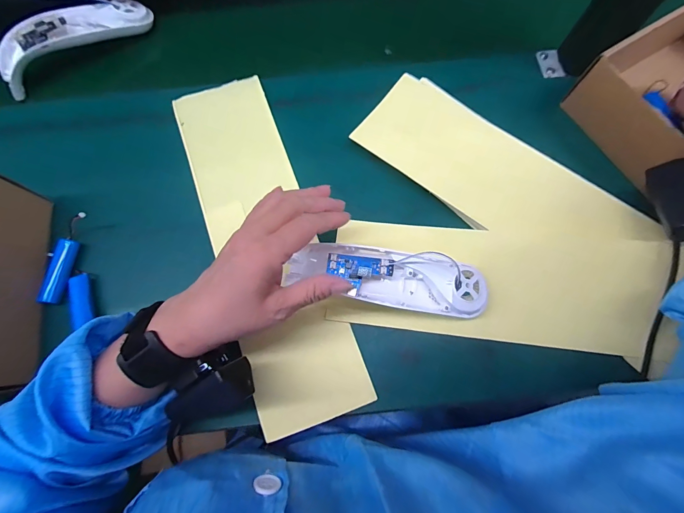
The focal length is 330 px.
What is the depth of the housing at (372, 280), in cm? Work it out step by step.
Endpoints: (284, 264), (487, 295)
Real size ~ 19.1 cm
Size in the image = sqrt((487 - 284)**2 + (295 - 264)**2) = 205 px
Depth = focal length * real size / size in the image = 330 * 19.1 / 205 = 30.7 cm
